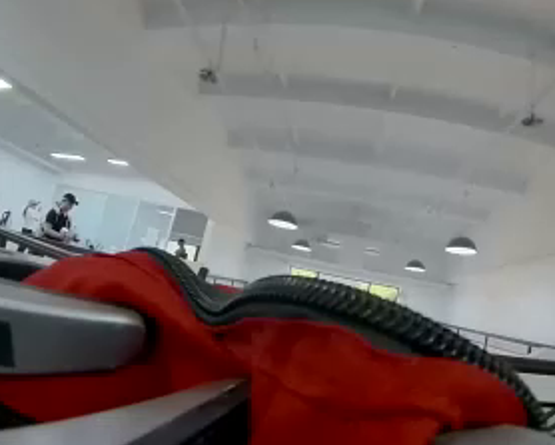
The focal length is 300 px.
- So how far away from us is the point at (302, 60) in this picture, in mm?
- 3503 mm
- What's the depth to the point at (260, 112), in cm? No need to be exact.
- 487 cm
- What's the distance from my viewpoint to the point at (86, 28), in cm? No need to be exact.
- 248 cm
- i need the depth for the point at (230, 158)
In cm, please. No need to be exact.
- 606 cm
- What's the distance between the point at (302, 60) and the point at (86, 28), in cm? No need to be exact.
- 245 cm
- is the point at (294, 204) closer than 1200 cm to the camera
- yes
